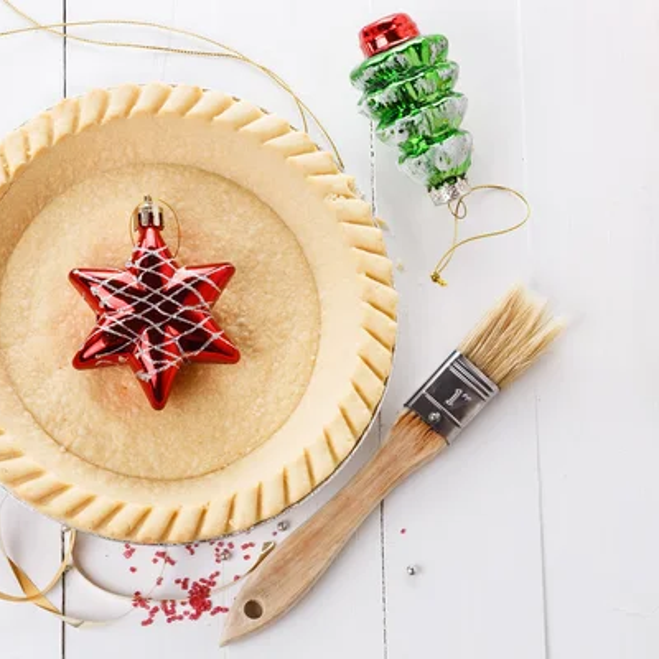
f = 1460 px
How far is the glitter star ornament @ [154, 312] from me, looking through this camera?
65.1cm.
So how far away from us is the pie dish in this picture?
67.8cm.
What depth does the camera see the ornament hanger loop @ [462, 214] at?
72.1cm.
How much distance separates the camera from the pastry brush?
69.9cm.
Determine the distance from the pastry brush @ [401, 453] to the ornament hanger loop @ [462, 214].
12.3cm.
